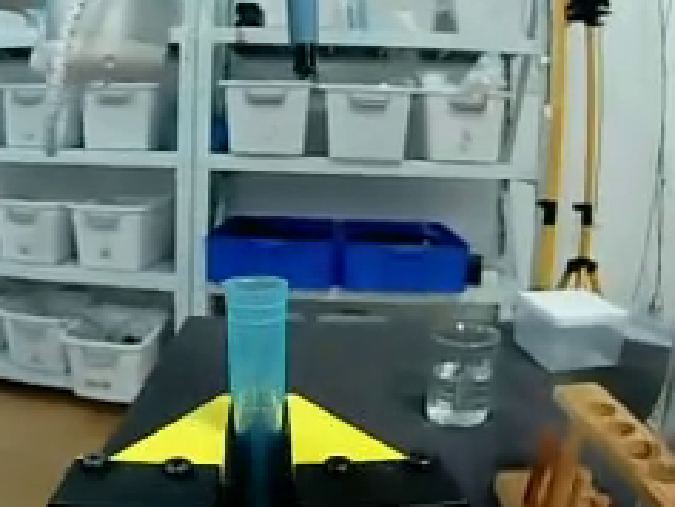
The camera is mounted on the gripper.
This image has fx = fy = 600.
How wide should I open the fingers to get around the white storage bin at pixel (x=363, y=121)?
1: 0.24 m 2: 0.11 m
1
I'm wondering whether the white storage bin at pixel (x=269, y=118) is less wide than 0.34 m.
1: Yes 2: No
1
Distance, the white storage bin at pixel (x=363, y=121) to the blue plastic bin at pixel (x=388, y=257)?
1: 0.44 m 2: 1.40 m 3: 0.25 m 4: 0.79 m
1
